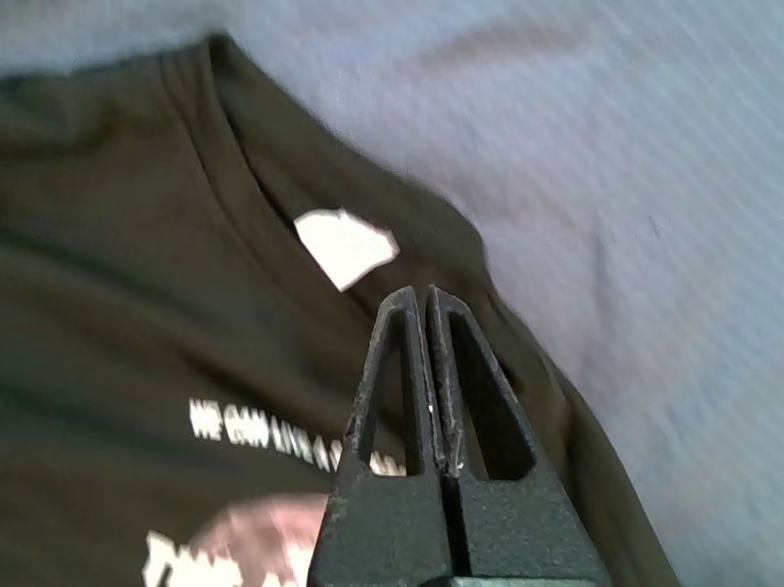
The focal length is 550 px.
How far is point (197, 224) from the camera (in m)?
0.21
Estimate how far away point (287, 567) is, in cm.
21.8
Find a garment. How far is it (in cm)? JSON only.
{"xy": [44, 297], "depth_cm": 19.5}
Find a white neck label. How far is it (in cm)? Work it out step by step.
Pixel: (345, 245)
Opposite edges: (329, 210), (369, 272)
Span in the image = √((369 − 329)² + (272 − 210)²) = 74 px
Actual span ≈ 2.9 cm
Depth = focal length × actual span / span in the image = 550 × 2.9 / 74 = 21.6 cm
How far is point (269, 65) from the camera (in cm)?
21.2
